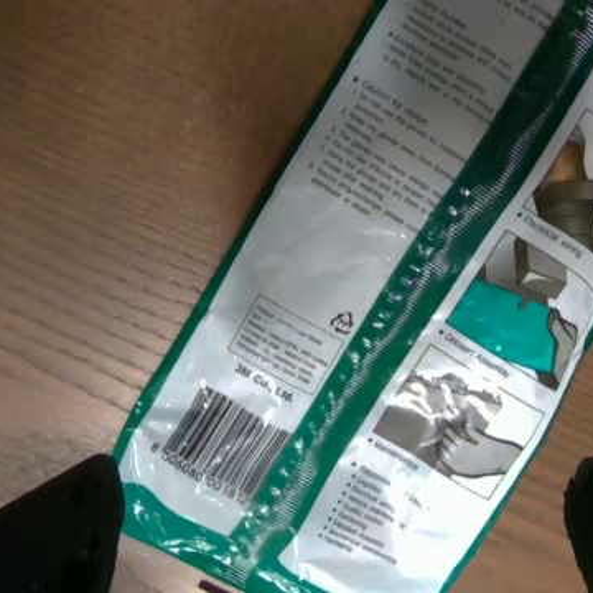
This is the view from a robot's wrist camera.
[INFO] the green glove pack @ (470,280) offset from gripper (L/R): Right: 1.8 in.
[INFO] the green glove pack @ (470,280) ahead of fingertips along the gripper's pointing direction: 3.9 in.
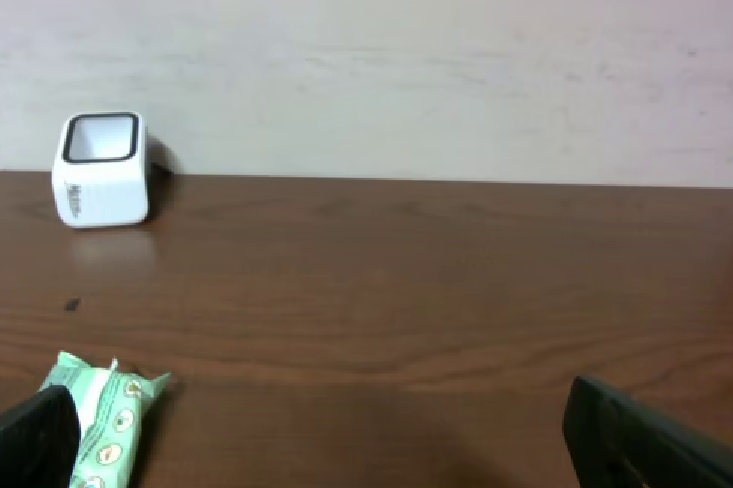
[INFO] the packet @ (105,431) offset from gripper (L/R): Left: 4.3 in.
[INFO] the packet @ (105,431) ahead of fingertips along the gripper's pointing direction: 4.5 in.
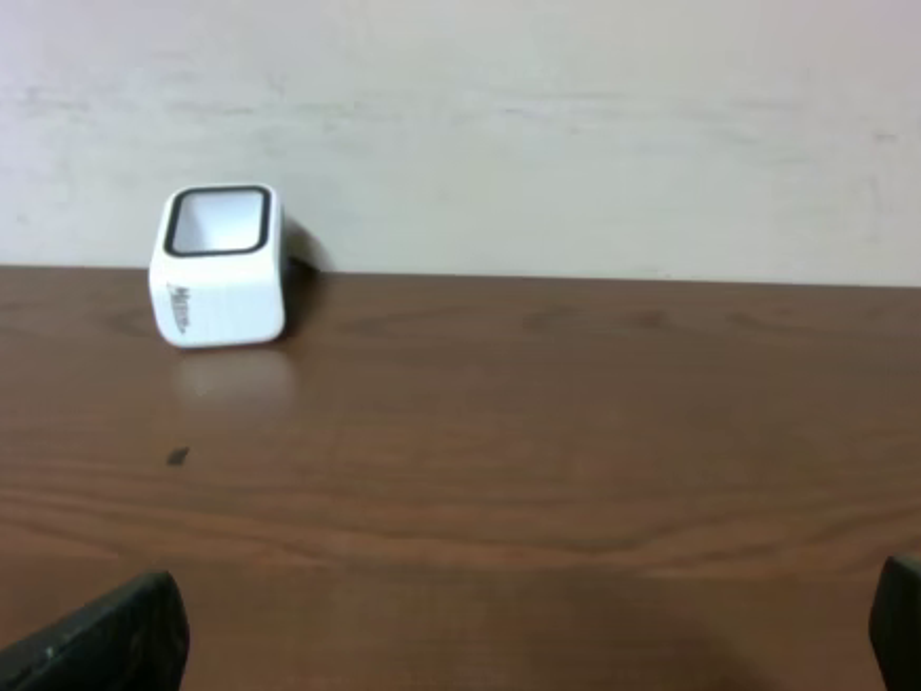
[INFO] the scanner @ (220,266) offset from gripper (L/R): Left: 7.9 in.
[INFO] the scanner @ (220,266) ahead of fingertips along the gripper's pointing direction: 14.7 in.
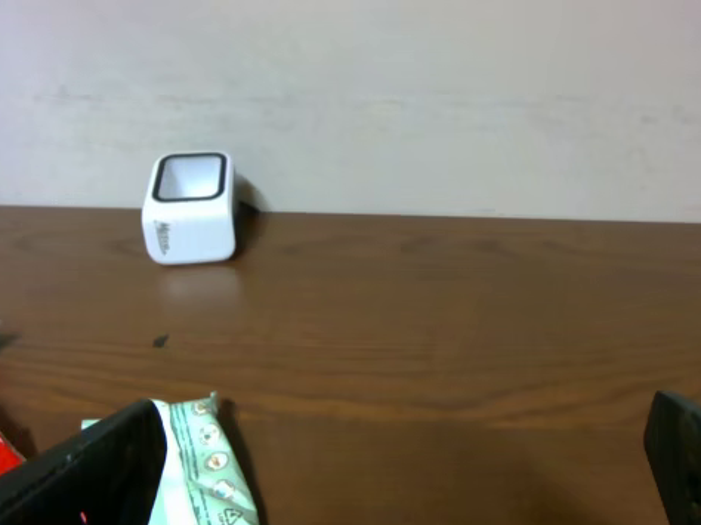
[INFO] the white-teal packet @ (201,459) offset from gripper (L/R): Left: 4.2 in.
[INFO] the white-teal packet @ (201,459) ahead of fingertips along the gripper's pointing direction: 4.7 in.
